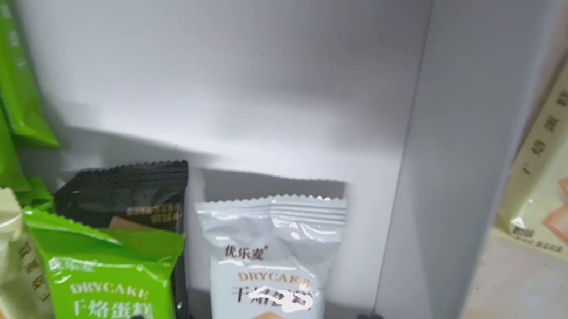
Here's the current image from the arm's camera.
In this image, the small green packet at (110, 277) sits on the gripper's left.
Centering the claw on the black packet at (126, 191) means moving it 49 mm left and 3 mm up.
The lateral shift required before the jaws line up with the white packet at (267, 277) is 3 mm right.
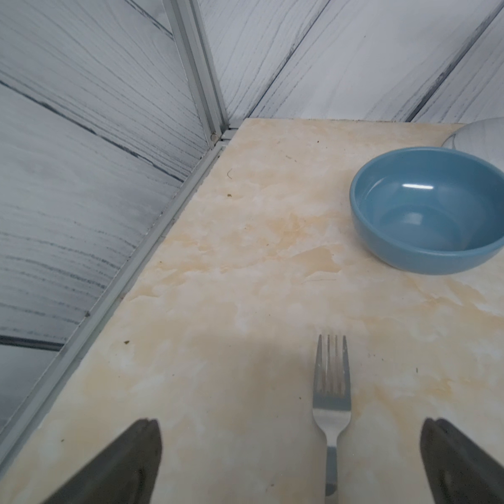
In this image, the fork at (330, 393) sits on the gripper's right.
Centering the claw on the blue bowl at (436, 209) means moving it 138 mm right and 14 mm up.
